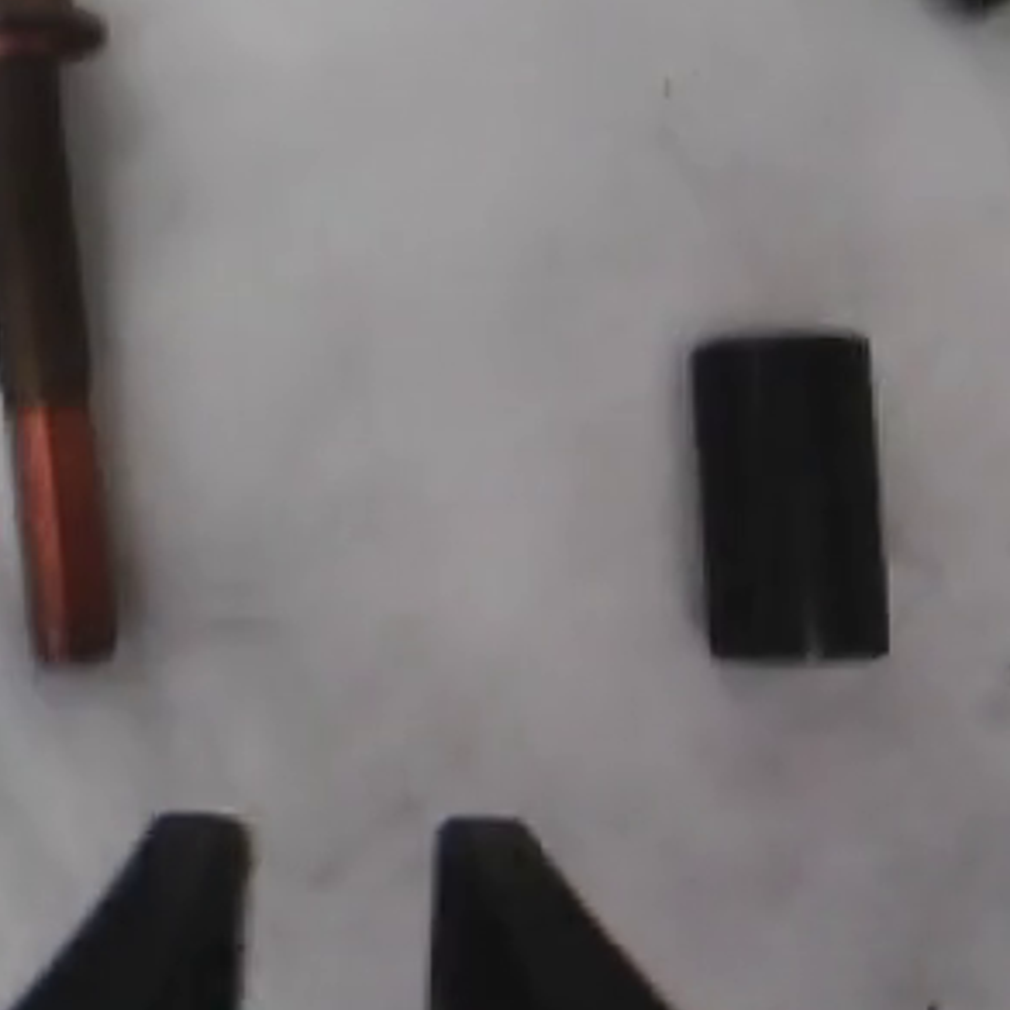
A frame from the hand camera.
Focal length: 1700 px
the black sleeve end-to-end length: 32 mm
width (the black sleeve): 17 mm
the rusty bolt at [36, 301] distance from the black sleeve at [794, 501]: 78 mm
